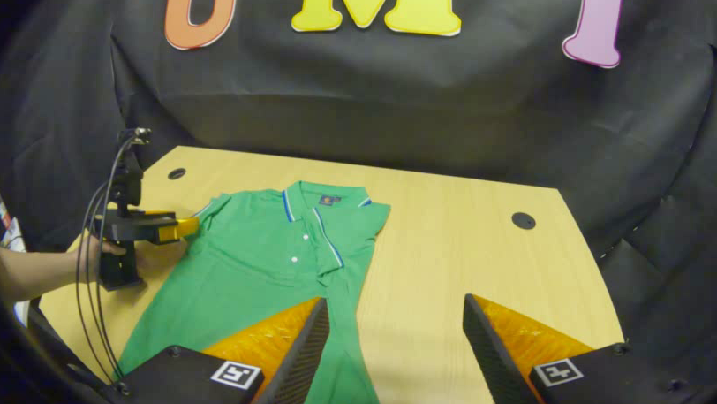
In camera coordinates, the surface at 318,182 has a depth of 63 cm.
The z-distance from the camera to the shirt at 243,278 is 41 cm.
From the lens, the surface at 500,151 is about 59 cm away.
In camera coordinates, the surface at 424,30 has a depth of 45 cm.
